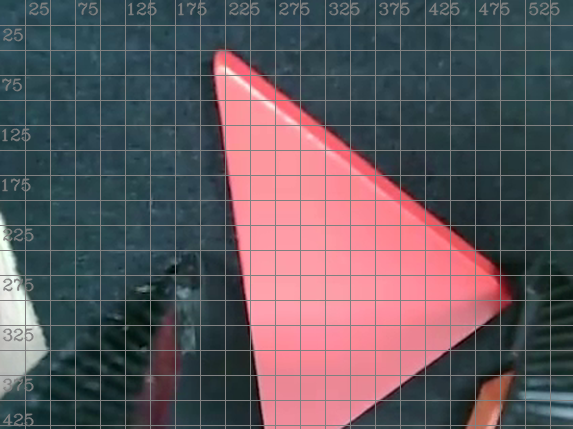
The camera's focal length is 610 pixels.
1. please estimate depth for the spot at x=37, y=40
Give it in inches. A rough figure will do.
roughly 4 inches
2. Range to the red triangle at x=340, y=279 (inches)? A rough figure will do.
roughly 5 inches
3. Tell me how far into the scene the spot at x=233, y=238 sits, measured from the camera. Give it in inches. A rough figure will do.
roughly 5 inches
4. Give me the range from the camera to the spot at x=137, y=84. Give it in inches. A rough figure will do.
roughly 4 inches
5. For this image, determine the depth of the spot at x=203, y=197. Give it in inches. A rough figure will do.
roughly 4 inches
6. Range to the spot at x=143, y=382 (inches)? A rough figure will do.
roughly 4 inches
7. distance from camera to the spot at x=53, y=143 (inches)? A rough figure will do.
roughly 4 inches
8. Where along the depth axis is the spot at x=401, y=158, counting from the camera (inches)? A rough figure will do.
roughly 4 inches
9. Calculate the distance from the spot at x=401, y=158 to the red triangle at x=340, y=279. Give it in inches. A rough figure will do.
roughly 1 inch
